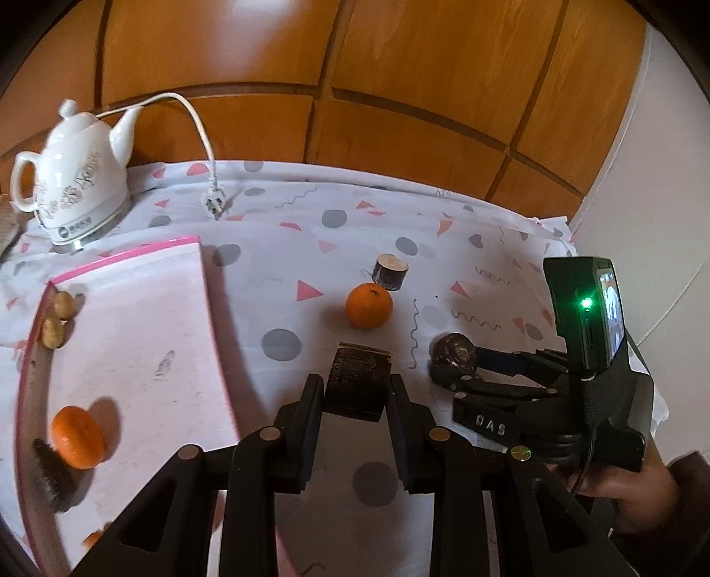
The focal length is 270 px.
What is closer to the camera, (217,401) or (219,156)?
(217,401)

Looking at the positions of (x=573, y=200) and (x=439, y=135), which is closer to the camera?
(x=439, y=135)

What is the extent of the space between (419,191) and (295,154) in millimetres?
232

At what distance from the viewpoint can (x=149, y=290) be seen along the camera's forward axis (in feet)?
0.648

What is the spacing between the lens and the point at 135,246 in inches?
8.62

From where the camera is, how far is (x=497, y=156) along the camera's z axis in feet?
1.422

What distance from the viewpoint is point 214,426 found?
0.145 meters

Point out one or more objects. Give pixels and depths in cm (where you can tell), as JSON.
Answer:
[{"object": "white kettle", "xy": [73, 178]}, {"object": "pink tray", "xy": [133, 254], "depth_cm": 19.3}]

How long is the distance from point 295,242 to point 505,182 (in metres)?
0.490

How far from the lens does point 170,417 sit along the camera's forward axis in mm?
139

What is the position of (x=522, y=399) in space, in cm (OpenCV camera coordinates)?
(10.1, 5.4, 13.3)

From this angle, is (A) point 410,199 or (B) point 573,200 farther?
(B) point 573,200

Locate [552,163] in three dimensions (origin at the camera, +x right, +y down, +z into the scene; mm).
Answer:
(477, -348, 448)

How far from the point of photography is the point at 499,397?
5.64 inches

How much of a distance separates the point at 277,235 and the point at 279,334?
5.01 inches

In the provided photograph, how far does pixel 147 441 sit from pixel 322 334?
158mm

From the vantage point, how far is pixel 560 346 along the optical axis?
295mm

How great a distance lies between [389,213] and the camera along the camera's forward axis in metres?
0.344
